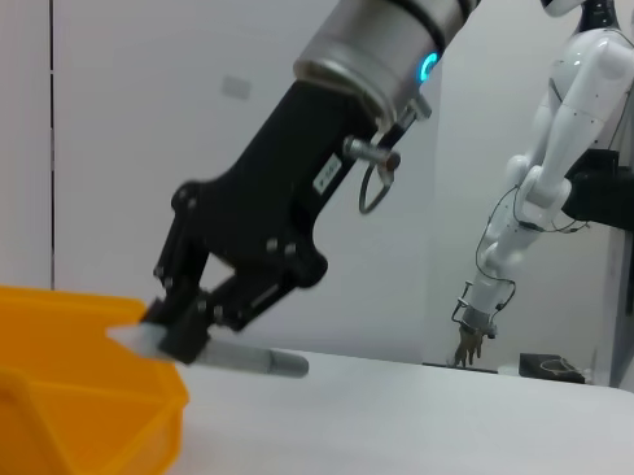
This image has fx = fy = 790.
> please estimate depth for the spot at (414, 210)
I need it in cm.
about 79.1 cm
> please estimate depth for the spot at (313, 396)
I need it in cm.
about 69.0 cm
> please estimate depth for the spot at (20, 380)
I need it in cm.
about 37.4 cm
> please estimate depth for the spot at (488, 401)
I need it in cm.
about 70.2 cm
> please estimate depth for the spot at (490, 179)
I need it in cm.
about 250.4 cm
